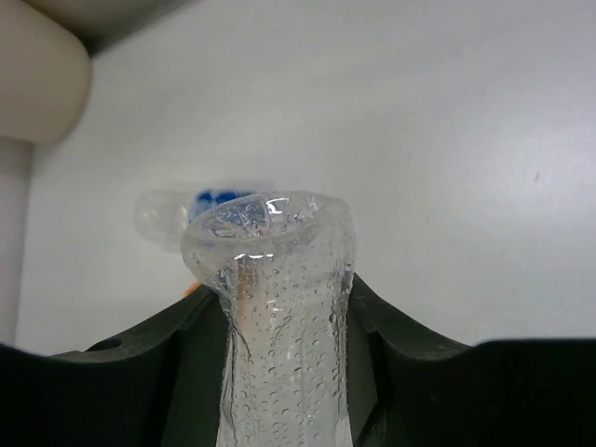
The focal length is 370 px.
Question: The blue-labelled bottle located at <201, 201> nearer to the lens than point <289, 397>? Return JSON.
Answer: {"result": false}

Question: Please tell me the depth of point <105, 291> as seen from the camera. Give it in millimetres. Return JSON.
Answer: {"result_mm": 536}

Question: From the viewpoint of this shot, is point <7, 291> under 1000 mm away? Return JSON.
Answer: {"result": true}

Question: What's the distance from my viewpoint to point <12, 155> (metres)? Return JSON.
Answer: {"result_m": 0.694}

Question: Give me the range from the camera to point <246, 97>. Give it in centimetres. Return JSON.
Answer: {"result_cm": 44.4}

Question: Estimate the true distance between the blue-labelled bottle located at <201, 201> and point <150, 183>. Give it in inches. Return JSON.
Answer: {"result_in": 6.9}

